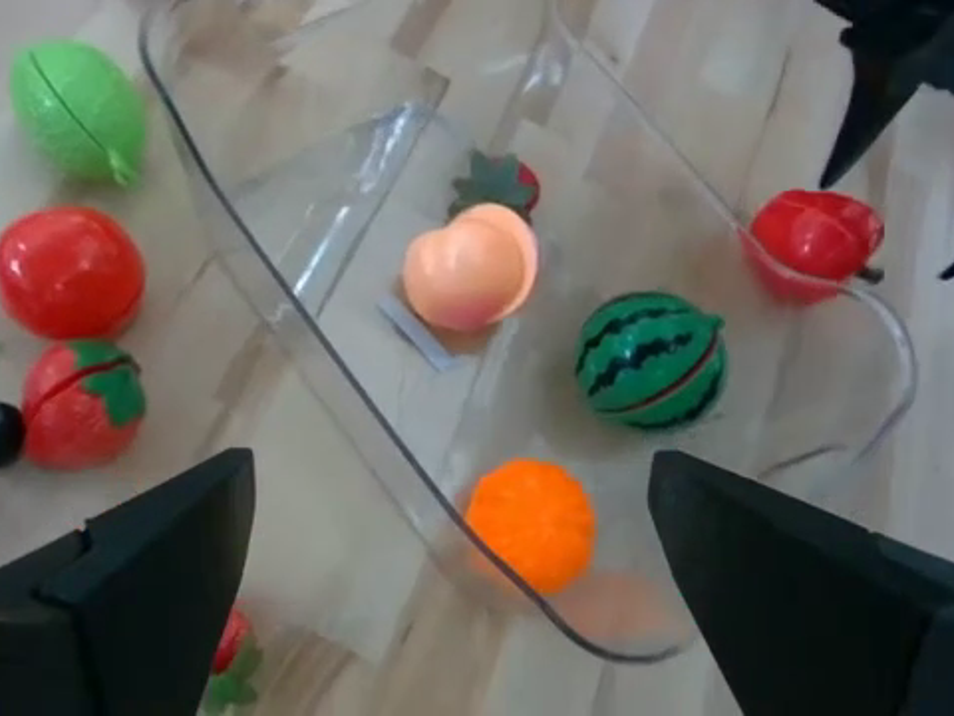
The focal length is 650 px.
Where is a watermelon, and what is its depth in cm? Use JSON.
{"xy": [650, 358], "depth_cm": 25.5}
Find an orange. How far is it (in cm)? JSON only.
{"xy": [531, 526], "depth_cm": 24.1}
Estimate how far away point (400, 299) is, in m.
0.305
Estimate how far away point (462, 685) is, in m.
0.255
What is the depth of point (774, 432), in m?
0.323
